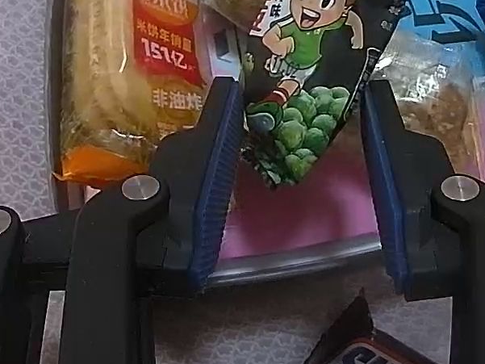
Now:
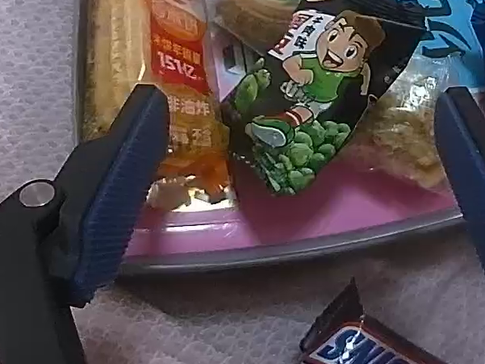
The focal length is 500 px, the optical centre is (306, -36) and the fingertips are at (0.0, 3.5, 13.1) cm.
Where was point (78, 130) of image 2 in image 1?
[55, 128]
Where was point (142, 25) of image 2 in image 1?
[123, 9]
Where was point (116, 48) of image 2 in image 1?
[96, 36]
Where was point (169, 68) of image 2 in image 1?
[154, 57]
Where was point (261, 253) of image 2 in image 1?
[258, 265]
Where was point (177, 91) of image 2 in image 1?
[164, 83]
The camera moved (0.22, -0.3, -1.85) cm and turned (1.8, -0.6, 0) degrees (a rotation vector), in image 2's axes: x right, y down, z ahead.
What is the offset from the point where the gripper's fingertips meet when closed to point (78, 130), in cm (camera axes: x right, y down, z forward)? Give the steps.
Same point in image 1: (55, 128)
Lens distortion: too large to triangulate
Depth by eye ≈ 12.6 cm
Right of the camera ≈ -6.5 cm
Down from the camera ≈ 4.7 cm
Offset = (right, down, depth) - fingertips = (-6.5, 4.7, 12.6) - (0.0, 3.5, 13.1) = (-6.5, 1.2, -0.5) cm
Between the fingers? no
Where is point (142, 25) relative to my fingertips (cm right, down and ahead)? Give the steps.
Same point in image 1: (123, 9)
Lens distortion: small
With the camera's turn undone = (123, 9) rotated by (-1.8, 0.6, 0) degrees = (128, 25)
Parallax in x = 128 - 142 = -14 px
Pixels from centre = 128 - 306 = -178 px
Depth = (focal length * move right - pixels from centre * move ahead) / parallax = (500 * 0.22 - (-178) * (-1.85)) / (-14) = (110 - 329.3) / (-14) = -219.3 / (-14) = 15.7 cm
Right of the camera ≈ -5.4 cm
Down from the camera ≈ 2.0 cm
Offset = (right, down, depth) - fingertips = (-5.4, 2.0, 15.7) - (0.0, 3.5, 13.1) = (-5.4, -1.5, 2.6) cm
Between the fingers? no
